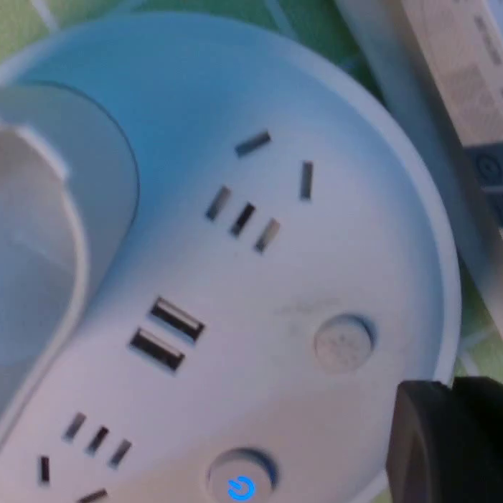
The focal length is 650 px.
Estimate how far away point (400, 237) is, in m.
0.14
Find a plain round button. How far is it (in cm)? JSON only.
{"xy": [344, 343], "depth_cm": 14.3}
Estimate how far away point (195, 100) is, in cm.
13.1
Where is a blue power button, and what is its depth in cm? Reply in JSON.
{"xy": [240, 486], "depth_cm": 15.5}
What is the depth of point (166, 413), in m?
0.15
